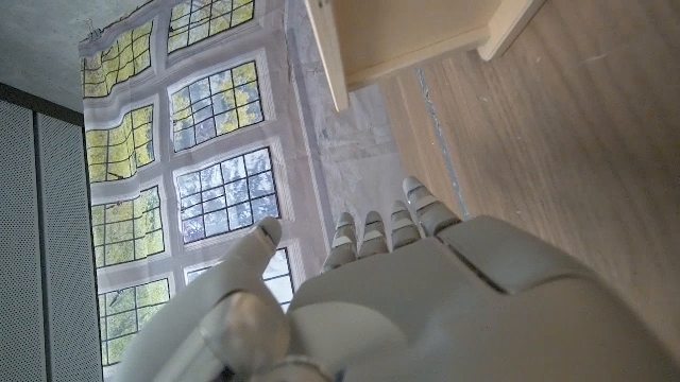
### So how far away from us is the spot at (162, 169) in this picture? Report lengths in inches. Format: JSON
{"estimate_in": 26}

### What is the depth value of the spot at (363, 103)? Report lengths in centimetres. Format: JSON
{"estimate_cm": 58}

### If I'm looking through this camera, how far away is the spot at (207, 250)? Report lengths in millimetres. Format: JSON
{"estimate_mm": 587}

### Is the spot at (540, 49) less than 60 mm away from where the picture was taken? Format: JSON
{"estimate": false}

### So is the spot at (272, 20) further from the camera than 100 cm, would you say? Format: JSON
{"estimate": false}

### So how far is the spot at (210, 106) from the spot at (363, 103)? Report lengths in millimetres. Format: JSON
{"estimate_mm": 411}

